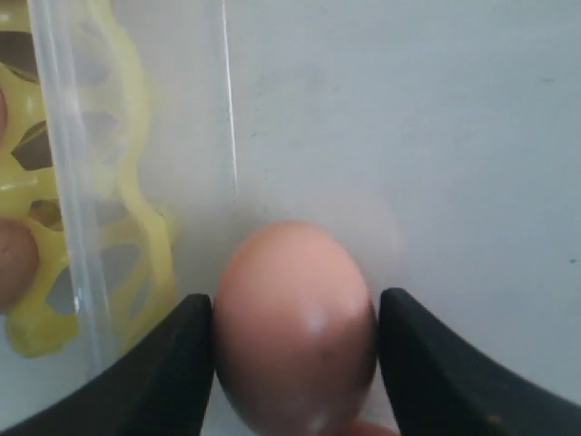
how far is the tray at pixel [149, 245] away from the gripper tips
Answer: 48 millimeters, roughly.
